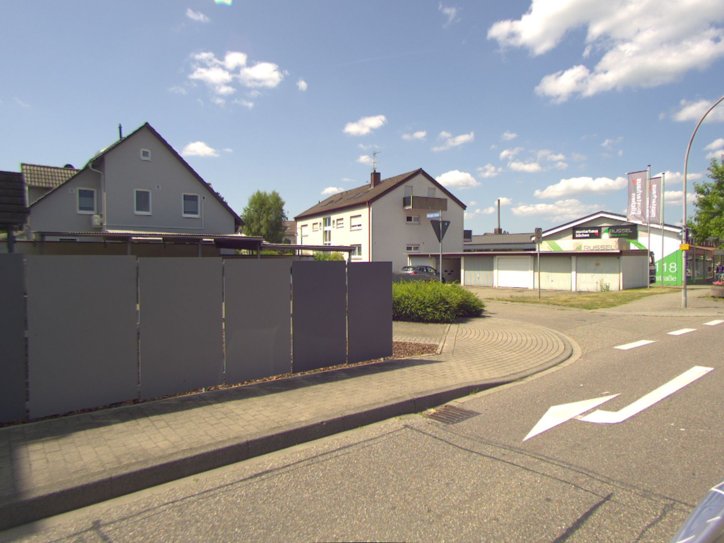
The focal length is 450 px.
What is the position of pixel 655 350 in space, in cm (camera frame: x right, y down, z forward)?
(539, 138, 821)

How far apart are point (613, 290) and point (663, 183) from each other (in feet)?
35.9

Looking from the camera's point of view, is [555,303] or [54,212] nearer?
[555,303]

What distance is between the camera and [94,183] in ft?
83.8

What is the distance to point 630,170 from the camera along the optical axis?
89.7 ft

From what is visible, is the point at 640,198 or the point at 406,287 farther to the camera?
the point at 640,198

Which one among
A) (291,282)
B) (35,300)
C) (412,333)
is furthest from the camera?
(412,333)

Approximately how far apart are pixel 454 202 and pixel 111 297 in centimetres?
4368

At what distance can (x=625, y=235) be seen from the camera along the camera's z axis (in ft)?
106

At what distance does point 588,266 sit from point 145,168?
26902 mm

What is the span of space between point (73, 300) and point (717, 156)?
31121 mm

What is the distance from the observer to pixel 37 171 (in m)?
26.1

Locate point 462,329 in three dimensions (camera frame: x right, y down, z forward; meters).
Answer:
(2.35, 1.30, 10.48)

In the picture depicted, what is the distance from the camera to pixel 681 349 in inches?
320

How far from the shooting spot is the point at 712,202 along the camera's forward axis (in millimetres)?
24526

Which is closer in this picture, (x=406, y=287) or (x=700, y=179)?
(x=406, y=287)

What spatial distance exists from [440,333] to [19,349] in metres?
7.57

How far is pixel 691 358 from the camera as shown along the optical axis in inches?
293

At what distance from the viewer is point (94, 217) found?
24785 mm

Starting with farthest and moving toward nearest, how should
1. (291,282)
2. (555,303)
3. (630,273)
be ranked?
(630,273) → (555,303) → (291,282)

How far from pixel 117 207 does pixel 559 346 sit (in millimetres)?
24297

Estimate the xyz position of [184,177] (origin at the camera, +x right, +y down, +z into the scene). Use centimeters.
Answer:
(-1069, -544, 2709)

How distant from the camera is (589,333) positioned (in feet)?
34.1
